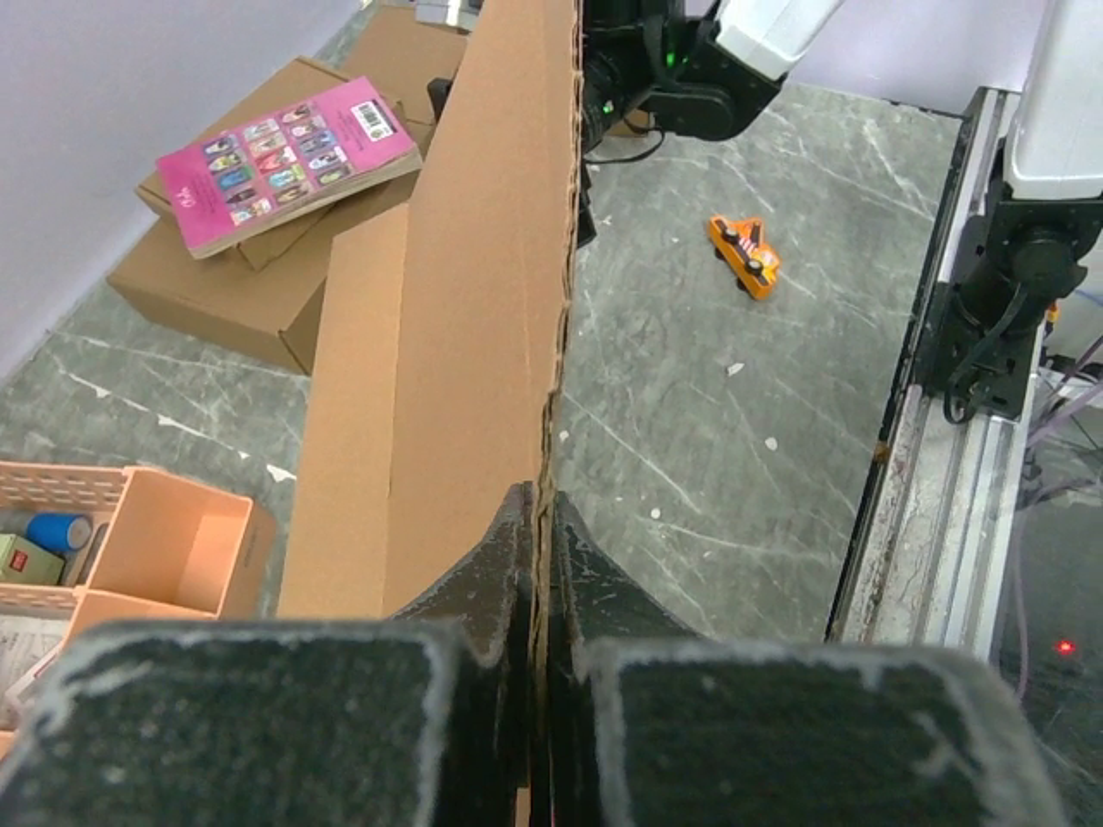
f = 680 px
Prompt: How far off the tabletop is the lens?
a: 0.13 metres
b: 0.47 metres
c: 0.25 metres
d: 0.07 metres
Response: b: 0.47 metres

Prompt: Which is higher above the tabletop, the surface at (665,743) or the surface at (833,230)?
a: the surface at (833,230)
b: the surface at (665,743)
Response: b: the surface at (665,743)

